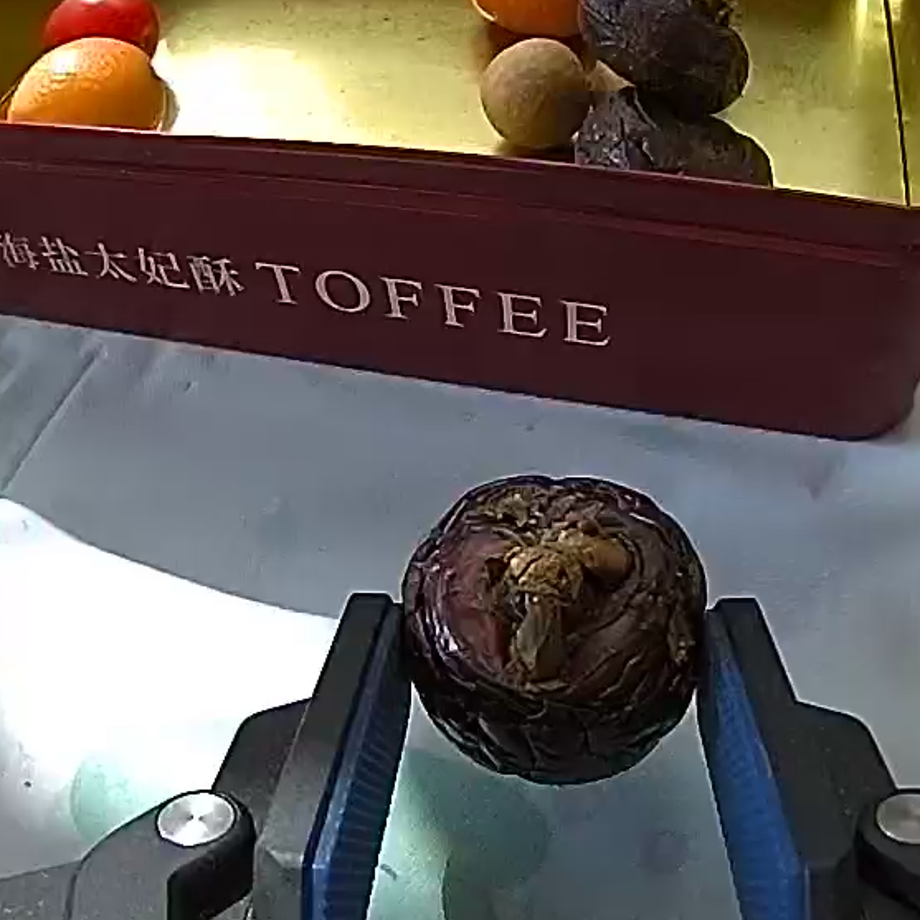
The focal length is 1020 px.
gripper opening for the wrinkled dark brown fruit at <552, 605> - 3.3 cm
the tomato at <111, 9> camera depth - 23.0 cm
